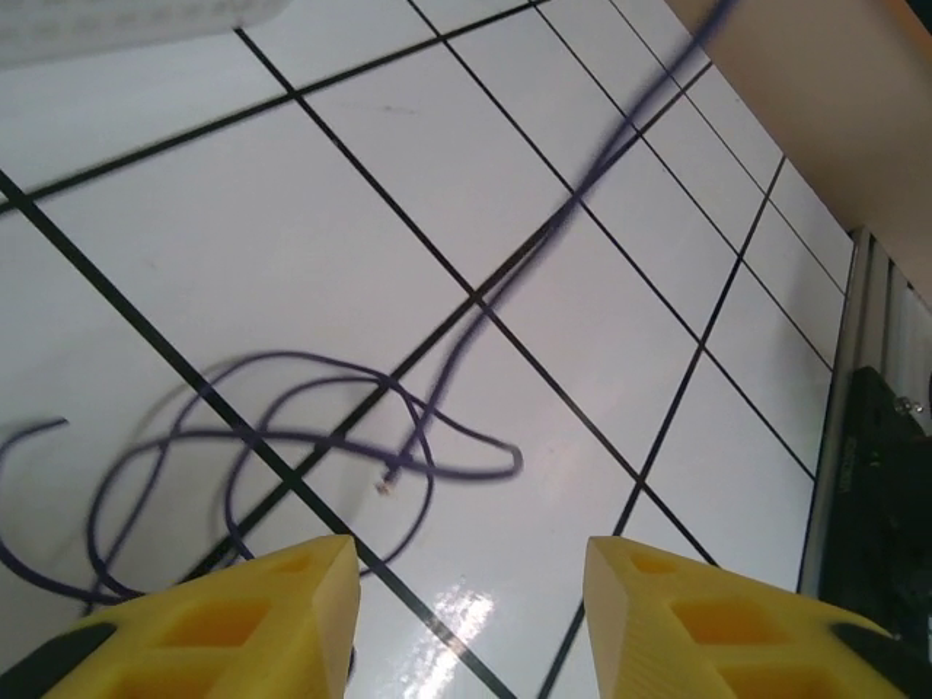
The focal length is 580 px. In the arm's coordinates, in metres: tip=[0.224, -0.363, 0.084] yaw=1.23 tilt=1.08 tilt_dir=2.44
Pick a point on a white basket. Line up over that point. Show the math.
White basket: pixel (40, 29)
Spot straight below the gripper: (312, 601)
Error right in the picture ≈ -0.100 m
Error up in the picture ≈ 0.128 m
Picture right, in the arm's axes = (cos(yaw), sin(yaw)) = (cos(1.23), sin(1.23)) = (0.334, 0.942)
Picture up, in the arm's axes = (-sin(yaw), cos(yaw)) = (-0.942, 0.334)
Move = error right * picture right + error up * picture up = -0.100 * (0.334, 0.942) + 0.128 * (-0.942, 0.334) = (-0.154, -0.051) m
Goal = tip + move = (0.224, -0.363) + (-0.154, -0.051) = (0.070, -0.414) m
Length of the move = sqrt((-0.154)^2 + (-0.051)^2) = 0.162 m
Lined up before the move (within 0.02 m)? 0.162 >= 0.02, so no
